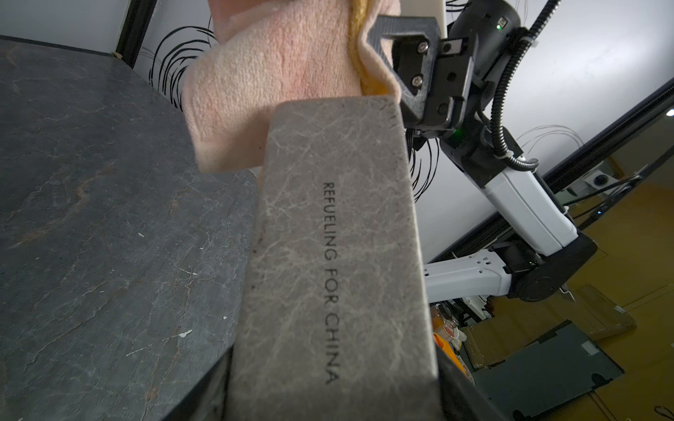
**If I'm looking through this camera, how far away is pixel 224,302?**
Its depth is about 14.3 inches.

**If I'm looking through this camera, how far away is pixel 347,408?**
Its depth is about 2.8 inches.

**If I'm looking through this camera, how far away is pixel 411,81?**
Its depth is about 6.9 inches.

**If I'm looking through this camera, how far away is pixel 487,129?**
Its depth is about 10.9 inches.

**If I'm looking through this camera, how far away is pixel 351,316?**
Its depth is about 3.2 inches.

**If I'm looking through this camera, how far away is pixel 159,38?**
Its depth is about 23.8 inches.

